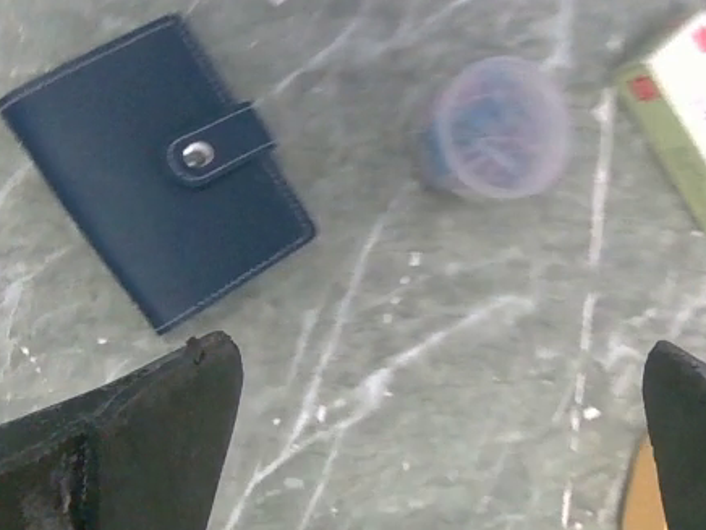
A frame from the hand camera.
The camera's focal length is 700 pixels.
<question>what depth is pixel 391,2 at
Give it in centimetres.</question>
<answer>33.1 centimetres</answer>
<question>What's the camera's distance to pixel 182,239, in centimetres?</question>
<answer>28.9 centimetres</answer>
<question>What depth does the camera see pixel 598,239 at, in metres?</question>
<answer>0.359 metres</answer>
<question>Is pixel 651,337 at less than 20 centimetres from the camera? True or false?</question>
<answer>false</answer>
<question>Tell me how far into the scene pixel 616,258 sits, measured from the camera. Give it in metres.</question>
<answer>0.362 metres</answer>
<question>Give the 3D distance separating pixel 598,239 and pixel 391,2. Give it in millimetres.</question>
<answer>160 millimetres</answer>
